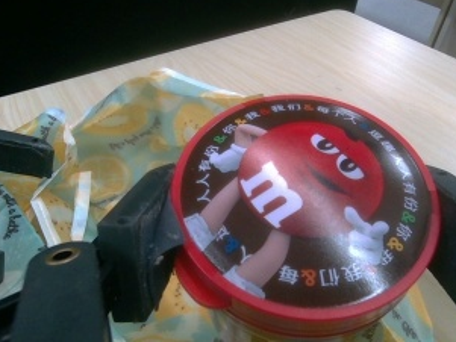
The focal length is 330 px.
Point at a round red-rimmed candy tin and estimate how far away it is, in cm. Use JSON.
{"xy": [303, 192], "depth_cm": 8.0}
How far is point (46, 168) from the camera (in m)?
0.191
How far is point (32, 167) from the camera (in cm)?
18.9
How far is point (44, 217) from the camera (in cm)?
17.6
